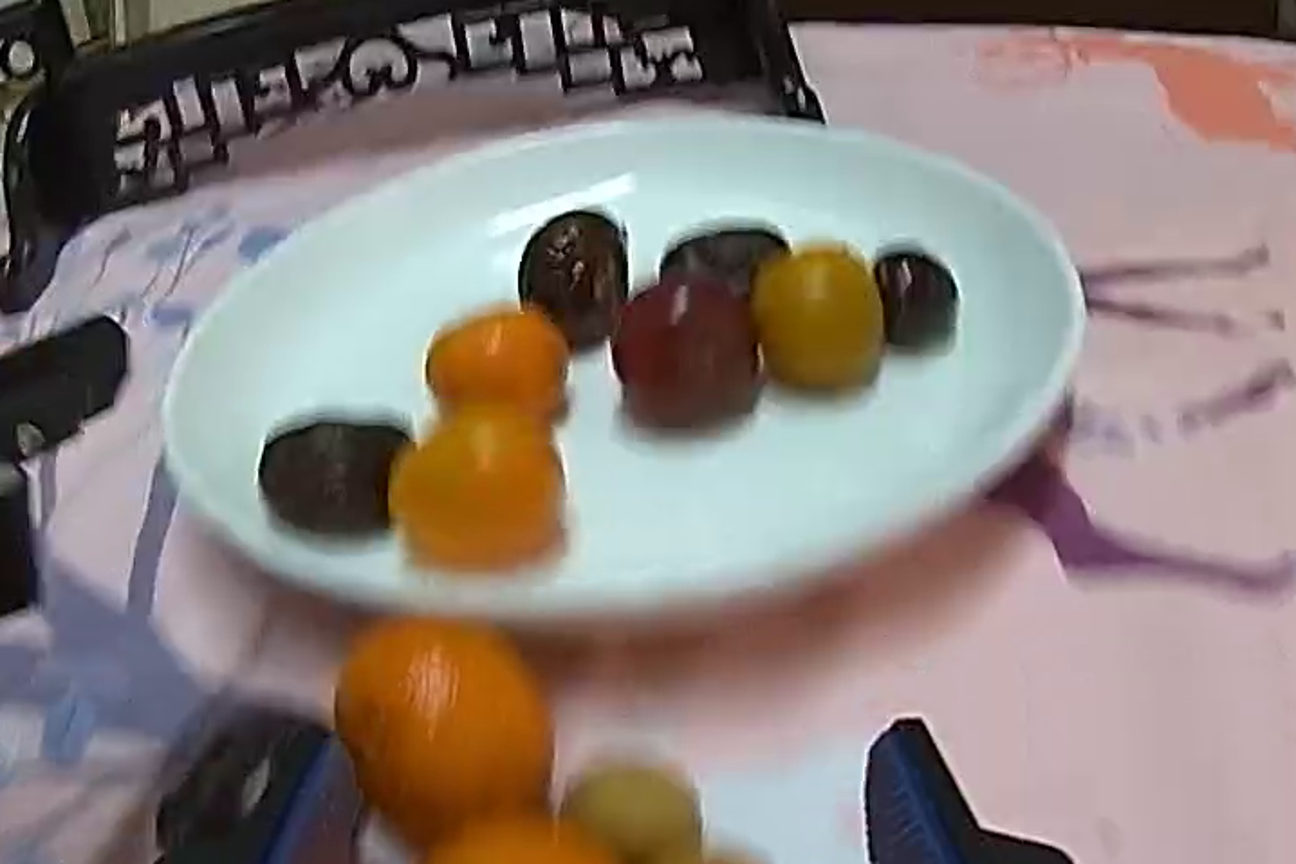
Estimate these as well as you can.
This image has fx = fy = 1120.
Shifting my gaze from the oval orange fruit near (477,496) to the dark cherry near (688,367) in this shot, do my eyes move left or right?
Right.
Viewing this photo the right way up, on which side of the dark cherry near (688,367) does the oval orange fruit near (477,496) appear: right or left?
Left.
